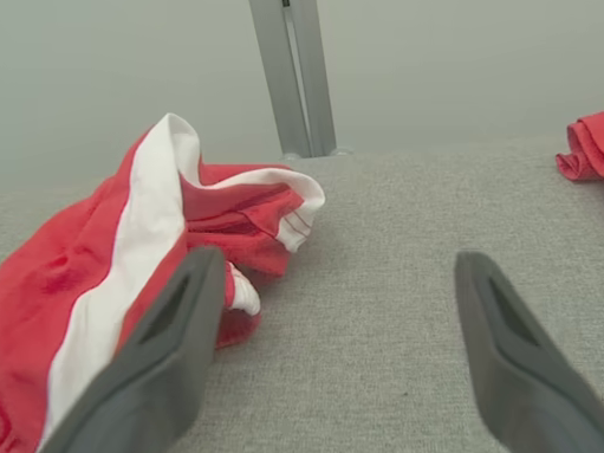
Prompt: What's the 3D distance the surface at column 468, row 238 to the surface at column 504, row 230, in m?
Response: 0.021 metres or so.

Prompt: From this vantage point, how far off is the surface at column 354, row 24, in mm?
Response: That's 683 millimetres.

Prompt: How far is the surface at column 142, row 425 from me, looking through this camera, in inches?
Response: About 3.1 inches.

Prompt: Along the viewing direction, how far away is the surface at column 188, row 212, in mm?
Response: Around 260 millimetres.

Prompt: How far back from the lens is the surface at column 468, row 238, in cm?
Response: 31.7 centimetres.

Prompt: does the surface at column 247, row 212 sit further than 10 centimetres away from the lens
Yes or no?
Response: Yes.

